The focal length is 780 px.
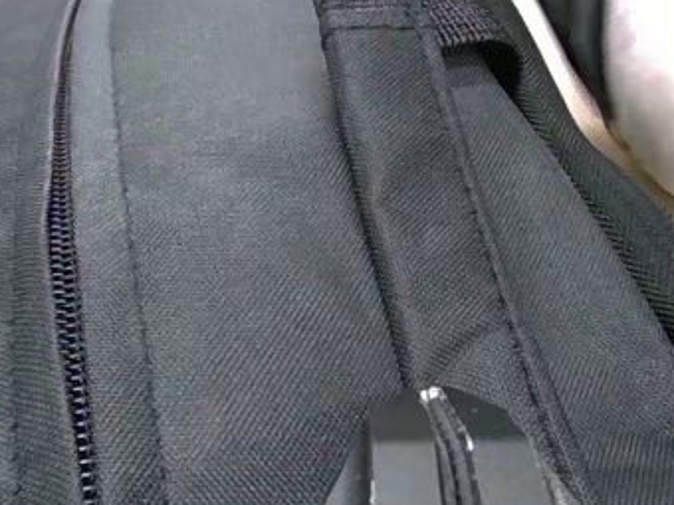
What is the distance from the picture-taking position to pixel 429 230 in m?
0.119

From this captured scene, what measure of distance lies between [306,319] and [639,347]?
49 millimetres

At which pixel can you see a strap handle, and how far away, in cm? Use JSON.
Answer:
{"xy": [401, 86], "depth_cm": 13.9}

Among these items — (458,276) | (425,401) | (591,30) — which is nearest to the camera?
(425,401)

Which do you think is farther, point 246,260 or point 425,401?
point 246,260

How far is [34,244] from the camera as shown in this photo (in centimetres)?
12.5

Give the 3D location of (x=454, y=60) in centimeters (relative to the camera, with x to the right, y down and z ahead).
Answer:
(2.2, -3.6, 15.2)

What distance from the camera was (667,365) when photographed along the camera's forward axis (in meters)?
0.111

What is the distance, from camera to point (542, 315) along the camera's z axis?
0.112 meters

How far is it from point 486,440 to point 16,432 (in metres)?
0.062

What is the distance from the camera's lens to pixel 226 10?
0.592 feet

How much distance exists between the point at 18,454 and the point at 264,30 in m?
0.104

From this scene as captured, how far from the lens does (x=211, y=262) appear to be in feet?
0.392

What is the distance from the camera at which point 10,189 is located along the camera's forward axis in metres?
0.141

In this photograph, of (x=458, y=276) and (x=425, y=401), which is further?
(x=458, y=276)

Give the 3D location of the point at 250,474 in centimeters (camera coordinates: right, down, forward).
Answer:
(-1.1, 2.7, 9.3)

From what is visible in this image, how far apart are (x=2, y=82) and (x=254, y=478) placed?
127mm

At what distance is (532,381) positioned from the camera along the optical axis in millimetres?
102
